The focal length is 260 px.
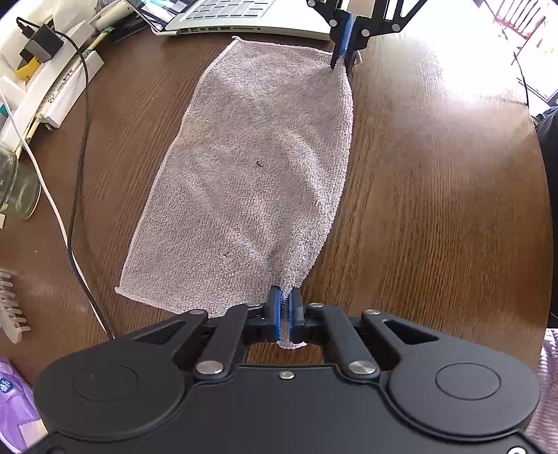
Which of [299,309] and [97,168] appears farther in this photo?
[97,168]

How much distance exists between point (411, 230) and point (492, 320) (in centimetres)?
11.1

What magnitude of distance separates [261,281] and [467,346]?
0.407 ft

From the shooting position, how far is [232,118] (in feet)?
0.670

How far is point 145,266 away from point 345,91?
21.3cm

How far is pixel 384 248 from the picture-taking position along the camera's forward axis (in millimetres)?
175

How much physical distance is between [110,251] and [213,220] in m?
0.094

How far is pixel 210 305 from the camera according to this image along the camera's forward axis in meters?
0.163

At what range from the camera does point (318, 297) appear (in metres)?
0.171

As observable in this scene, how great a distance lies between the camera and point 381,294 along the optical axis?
16.8 cm

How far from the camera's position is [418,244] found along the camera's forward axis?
17.5cm

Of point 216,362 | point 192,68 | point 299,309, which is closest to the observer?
point 216,362

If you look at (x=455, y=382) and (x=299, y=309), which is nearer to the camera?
(x=455, y=382)

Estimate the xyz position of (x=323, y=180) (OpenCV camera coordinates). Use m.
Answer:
(0.027, -0.035, 0.175)

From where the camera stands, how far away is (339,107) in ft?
0.622

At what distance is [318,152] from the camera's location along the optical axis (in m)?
0.183

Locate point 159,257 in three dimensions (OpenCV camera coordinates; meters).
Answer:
(-0.093, 0.019, 0.179)

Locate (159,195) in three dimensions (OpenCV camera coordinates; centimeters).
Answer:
(-9.9, -2.9, 19.0)

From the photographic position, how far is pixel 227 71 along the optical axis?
0.218 m

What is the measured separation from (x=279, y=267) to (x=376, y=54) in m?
0.246

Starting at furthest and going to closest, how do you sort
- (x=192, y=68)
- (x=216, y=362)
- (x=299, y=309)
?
(x=192, y=68) → (x=299, y=309) → (x=216, y=362)

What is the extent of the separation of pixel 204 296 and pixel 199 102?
17.0 centimetres

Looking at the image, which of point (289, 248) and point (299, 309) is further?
point (289, 248)
